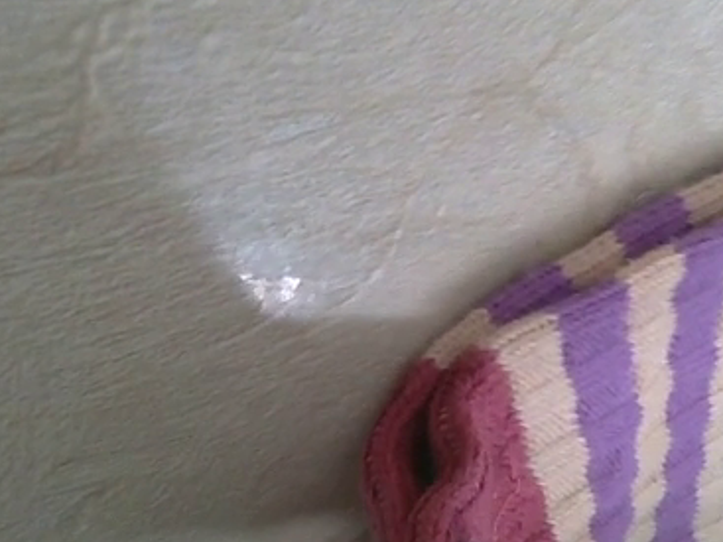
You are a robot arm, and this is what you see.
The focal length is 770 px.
1. Depth of point <207, 87> from the viewer?
A: 3.5 cm B: 7.3 cm C: 14.9 cm D: 30.7 cm
B
2. How far from the camera would you say point <416, 322> is?
A: 7.0 cm B: 9.8 cm
B
3. What's nearer the camera in this picture, point <678, 357> or point <272, 267>?
A: point <678, 357> B: point <272, 267>
B
